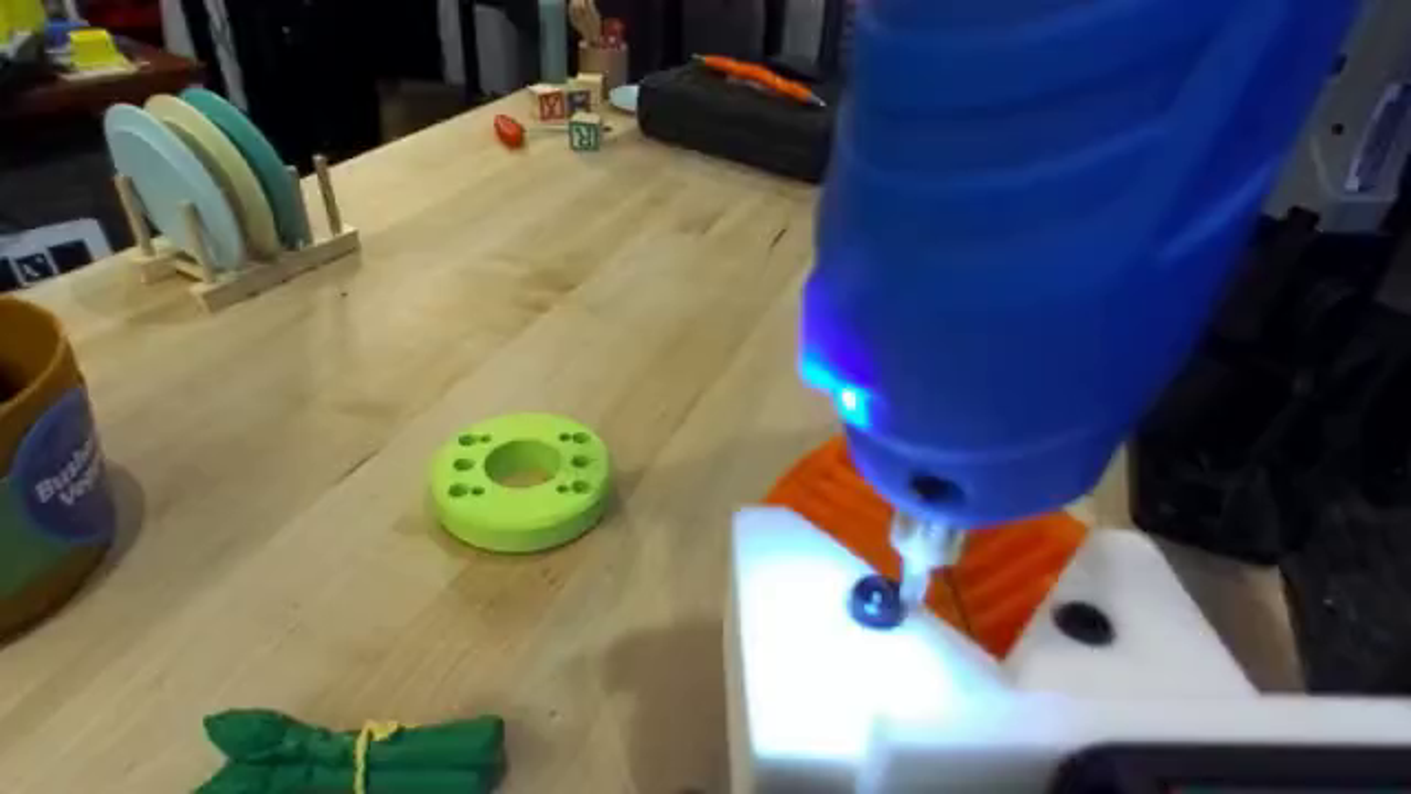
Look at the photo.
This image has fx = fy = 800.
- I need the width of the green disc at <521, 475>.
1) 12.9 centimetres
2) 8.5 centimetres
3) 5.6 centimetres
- 2) 8.5 centimetres
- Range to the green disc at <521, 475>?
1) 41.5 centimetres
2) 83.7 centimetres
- 1) 41.5 centimetres
